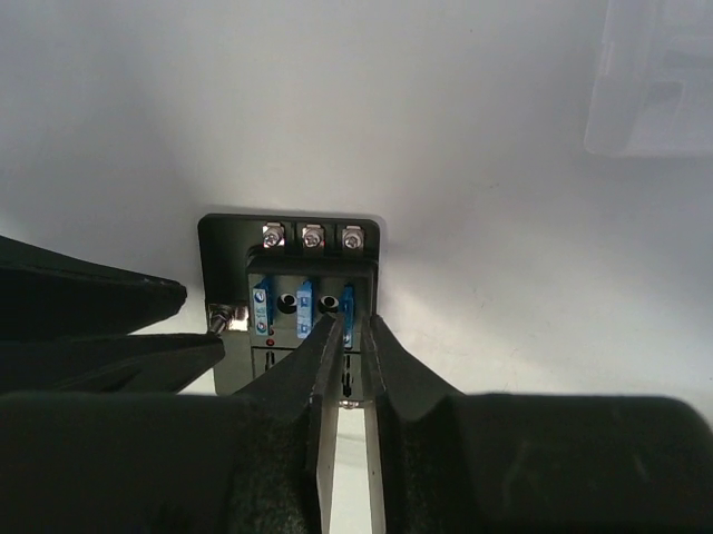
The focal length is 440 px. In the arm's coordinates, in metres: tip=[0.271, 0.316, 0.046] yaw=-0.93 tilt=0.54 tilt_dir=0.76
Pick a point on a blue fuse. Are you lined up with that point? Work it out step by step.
Blue fuse: at (305, 294)
Spot straight below the gripper: (347, 305)
Error right in the picture ≈ -0.015 m
Error up in the picture ≈ 0.005 m
Picture right, in the arm's axes = (cos(yaw), sin(yaw)) = (cos(-0.93), sin(-0.93)) = (0.598, -0.802)
Picture up, in the arm's axes = (-sin(yaw), cos(yaw)) = (0.802, 0.598)
Move = error right * picture right + error up * picture up = -0.015 * (0.598, -0.802) + 0.005 * (0.802, 0.598) = (-0.005, 0.015) m
Target = tip + move = (0.271, 0.316) + (-0.005, 0.015) = (0.266, 0.331) m
Distance to move = sqrt((-0.005)^2 + 0.015^2) = 0.016 m
Lined up (within 0.02 m)? 0.016 < 0.02, so yes
